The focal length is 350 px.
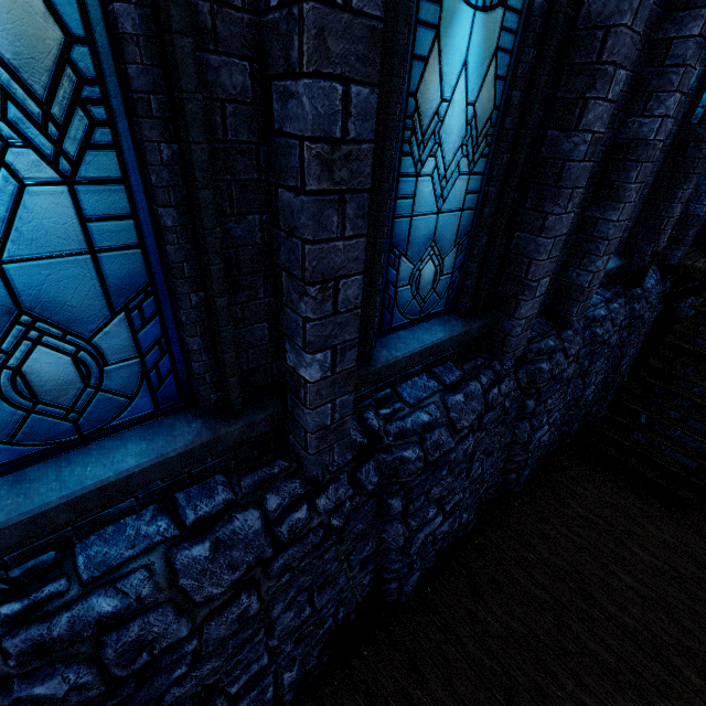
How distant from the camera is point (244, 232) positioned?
6.95ft

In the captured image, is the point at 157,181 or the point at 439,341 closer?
the point at 157,181

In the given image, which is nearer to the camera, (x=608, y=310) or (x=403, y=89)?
(x=403, y=89)

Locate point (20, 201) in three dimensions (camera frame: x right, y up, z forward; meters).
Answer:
(-1.43, 0.65, 1.52)

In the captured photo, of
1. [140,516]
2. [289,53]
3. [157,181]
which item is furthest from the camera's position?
[140,516]

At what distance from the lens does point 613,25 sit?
2.90 m

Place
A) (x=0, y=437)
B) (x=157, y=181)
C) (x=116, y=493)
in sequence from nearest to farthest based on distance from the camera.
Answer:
(x=157, y=181)
(x=0, y=437)
(x=116, y=493)

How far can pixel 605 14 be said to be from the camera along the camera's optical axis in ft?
9.58

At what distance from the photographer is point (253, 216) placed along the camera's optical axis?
2.11 m

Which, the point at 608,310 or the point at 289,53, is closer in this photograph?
the point at 289,53

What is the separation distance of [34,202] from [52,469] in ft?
4.84

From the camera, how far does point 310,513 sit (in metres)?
3.15

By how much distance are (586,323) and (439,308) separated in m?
4.10

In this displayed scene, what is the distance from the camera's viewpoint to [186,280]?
203 centimetres

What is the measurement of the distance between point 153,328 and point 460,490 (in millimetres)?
4384

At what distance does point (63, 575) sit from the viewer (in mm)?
2250

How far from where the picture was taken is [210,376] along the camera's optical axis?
2414 mm

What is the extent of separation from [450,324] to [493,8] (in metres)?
2.63

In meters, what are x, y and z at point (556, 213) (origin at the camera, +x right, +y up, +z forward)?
(2.10, 1.44, 3.64)

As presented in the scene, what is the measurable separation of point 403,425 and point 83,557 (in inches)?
108

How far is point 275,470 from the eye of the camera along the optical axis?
3.04m

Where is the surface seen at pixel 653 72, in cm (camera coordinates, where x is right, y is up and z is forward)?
(356, 332, 418)

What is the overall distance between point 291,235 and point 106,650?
2.80 meters
